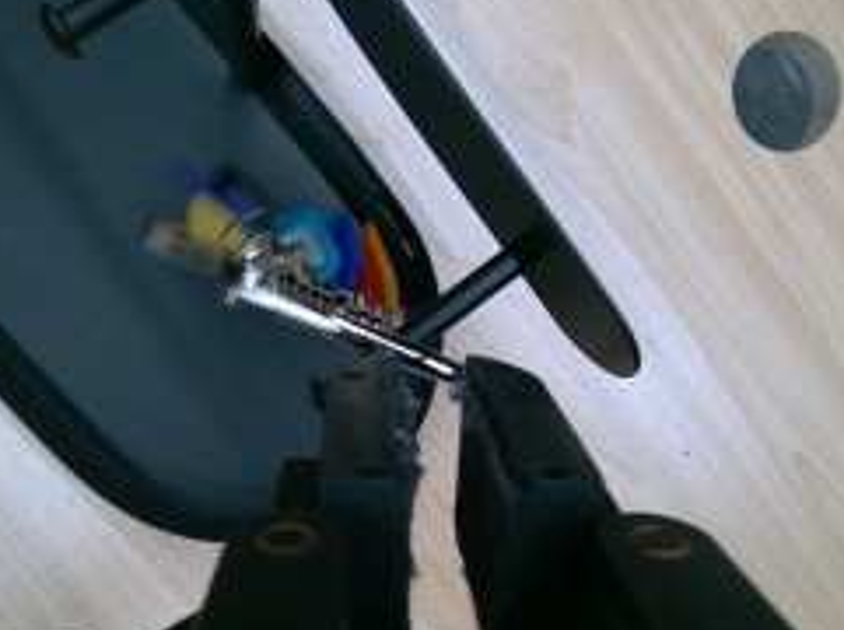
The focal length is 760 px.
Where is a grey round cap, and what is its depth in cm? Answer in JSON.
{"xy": [786, 89], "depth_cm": 32.9}
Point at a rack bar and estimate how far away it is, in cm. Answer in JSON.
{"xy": [467, 134], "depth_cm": 11.7}
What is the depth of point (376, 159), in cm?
30.7
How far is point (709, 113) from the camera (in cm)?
32.2
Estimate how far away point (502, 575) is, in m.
0.082
